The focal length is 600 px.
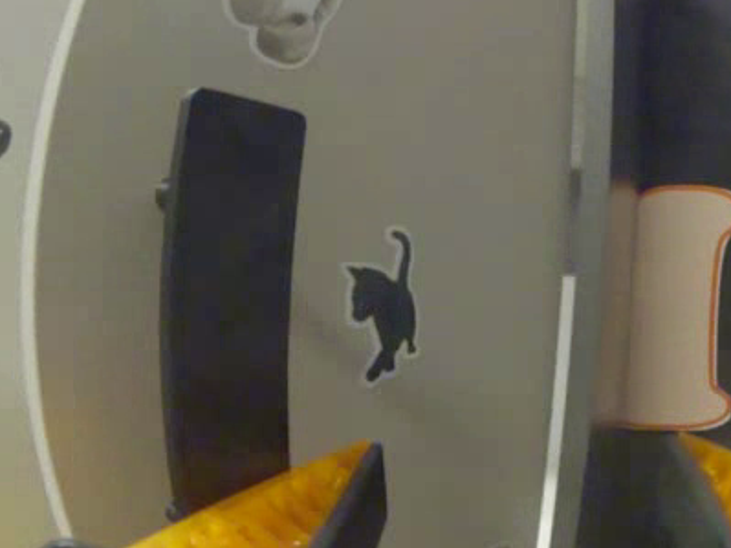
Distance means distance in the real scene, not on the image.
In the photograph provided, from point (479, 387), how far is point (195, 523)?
0.549ft

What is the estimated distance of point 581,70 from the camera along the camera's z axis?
11.23 inches

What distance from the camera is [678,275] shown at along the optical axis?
0.560m

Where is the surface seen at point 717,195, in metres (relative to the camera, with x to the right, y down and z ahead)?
(0.368, -0.089, 0.529)

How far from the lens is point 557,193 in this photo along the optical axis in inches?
11.27

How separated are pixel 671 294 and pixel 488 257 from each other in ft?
1.374

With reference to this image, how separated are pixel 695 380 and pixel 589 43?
1.540 feet

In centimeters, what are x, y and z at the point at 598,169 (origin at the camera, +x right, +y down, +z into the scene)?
(11.9, -6.1, 28.0)

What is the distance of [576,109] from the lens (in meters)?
0.285

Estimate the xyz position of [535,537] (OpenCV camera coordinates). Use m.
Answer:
(0.091, 0.184, 0.312)

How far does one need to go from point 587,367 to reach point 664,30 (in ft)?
1.609

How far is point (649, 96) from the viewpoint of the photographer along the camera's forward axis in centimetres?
55.6

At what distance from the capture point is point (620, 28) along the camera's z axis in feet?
0.953

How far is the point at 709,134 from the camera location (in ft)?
1.727

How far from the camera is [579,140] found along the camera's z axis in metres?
0.285

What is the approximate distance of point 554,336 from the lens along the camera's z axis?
0.297 meters

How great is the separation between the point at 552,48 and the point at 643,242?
37.8 centimetres

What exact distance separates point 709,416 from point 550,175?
470mm
